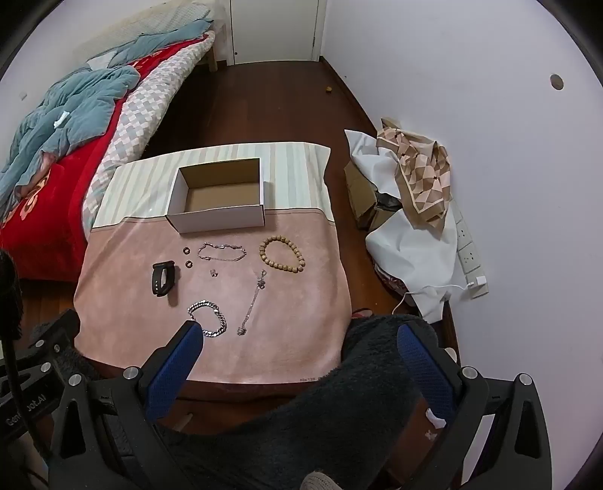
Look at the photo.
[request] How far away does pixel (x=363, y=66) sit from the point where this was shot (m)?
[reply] 1.071 metres
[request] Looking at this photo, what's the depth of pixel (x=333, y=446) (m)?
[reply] 0.227 metres
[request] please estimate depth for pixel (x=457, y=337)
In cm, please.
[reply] 72.3 centimetres
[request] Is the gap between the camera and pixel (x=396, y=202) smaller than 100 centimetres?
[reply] yes
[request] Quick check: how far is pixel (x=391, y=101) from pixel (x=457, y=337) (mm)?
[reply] 1147 millimetres
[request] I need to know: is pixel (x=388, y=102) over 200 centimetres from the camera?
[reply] no
